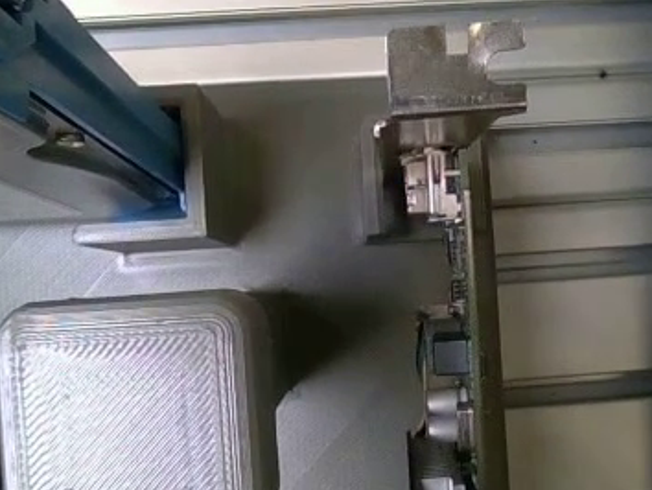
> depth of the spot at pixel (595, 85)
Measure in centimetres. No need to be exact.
It's roughly 22 centimetres from the lens.
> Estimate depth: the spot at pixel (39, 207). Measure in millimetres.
It's about 190 millimetres away.
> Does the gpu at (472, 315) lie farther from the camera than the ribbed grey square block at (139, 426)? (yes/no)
yes
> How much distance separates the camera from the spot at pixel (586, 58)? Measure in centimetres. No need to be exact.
It's roughly 23 centimetres from the lens.
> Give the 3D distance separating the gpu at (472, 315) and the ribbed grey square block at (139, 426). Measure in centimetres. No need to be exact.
It's about 8 centimetres.
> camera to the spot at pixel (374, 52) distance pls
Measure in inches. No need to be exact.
It's 9 inches away.
